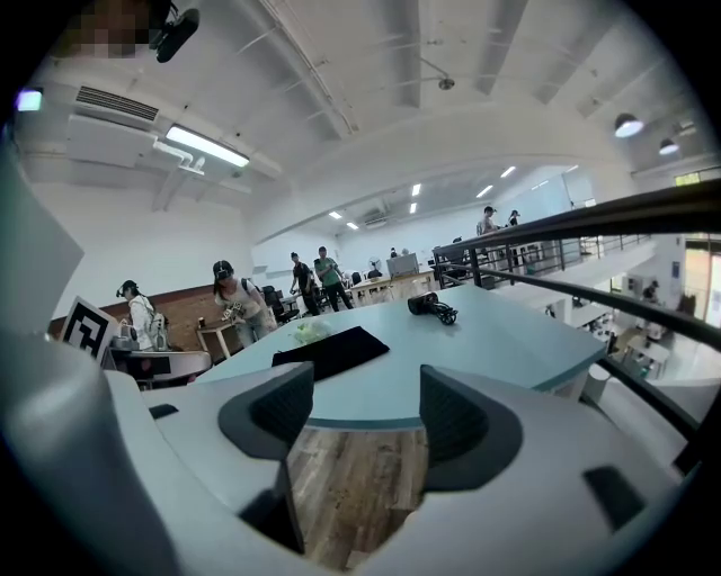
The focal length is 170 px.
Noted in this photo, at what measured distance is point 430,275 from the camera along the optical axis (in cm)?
211.3

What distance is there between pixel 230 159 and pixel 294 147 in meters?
1.26

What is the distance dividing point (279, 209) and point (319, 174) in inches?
40.30

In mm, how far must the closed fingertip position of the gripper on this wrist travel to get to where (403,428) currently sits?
227

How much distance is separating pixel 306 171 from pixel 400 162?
168.4 cm

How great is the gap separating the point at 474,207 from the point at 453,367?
5.97m

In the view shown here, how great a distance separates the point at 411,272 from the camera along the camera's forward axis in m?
2.23

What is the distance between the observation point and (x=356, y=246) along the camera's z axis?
5.59 metres

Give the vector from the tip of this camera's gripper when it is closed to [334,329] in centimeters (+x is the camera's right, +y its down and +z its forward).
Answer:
(-12.8, 14.7, 65.2)

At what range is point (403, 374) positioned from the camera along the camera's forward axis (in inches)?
12.99

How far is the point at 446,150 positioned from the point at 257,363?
133.90 inches

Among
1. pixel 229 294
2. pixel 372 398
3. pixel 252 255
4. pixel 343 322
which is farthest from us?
pixel 252 255

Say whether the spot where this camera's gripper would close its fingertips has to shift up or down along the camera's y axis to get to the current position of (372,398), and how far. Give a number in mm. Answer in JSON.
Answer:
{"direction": "down", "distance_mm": 157}

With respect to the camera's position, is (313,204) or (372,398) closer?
(372,398)

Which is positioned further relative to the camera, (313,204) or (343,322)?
(313,204)

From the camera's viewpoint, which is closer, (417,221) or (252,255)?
(252,255)

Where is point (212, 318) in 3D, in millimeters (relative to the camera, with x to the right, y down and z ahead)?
(-2660, 588, 2384)

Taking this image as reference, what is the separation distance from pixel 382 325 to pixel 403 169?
2697mm

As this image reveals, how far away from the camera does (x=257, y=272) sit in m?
3.44

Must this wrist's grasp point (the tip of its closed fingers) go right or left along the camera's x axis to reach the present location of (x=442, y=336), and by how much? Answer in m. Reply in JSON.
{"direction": "right", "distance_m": 0.225}

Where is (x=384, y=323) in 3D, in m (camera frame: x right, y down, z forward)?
(0.084, 0.152, 0.667)

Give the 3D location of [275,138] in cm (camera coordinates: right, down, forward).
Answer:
(-140.9, -235.0, 203.0)

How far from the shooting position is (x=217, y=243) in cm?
264.6

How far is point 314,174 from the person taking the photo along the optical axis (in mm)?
2697

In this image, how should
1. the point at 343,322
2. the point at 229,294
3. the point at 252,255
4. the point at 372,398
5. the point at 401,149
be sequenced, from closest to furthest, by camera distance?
the point at 372,398 → the point at 343,322 → the point at 229,294 → the point at 401,149 → the point at 252,255

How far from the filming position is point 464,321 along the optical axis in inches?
19.05

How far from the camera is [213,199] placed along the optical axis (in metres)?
2.52
